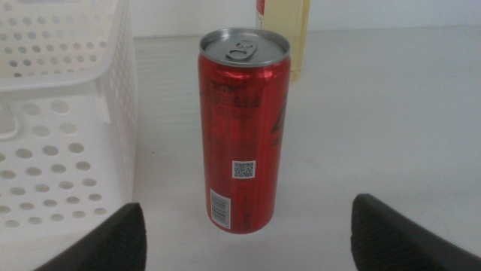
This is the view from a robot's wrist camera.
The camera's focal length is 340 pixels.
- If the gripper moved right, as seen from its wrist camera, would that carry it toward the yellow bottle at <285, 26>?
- yes
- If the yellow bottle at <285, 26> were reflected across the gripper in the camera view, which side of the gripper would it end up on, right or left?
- left
